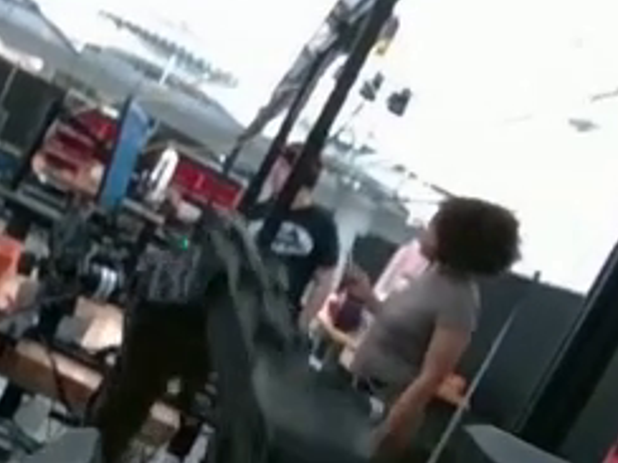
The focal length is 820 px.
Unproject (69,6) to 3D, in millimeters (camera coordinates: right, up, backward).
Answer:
(-1538, 1432, -5277)

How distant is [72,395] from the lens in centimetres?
164.1

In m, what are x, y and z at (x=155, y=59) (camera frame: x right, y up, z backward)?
(-1.001, 1.099, -5.358)

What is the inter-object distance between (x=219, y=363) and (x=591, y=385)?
0.402 m

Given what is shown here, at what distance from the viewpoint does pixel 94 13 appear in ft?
17.350

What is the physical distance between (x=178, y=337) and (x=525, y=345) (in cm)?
360.2

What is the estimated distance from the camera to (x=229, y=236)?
578 mm

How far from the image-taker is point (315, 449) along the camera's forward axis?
357mm

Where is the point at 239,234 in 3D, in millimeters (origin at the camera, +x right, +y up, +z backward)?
(-50, -2, -575)

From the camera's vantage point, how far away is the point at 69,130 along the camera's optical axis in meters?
4.245

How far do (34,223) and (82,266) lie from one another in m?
1.518

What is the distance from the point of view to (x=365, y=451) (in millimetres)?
378

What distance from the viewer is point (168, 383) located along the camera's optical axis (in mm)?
616

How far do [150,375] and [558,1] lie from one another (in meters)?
4.149

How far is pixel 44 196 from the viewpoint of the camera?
318.2cm

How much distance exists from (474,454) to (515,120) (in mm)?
5228

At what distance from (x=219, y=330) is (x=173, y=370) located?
122mm

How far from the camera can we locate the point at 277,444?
0.348 metres
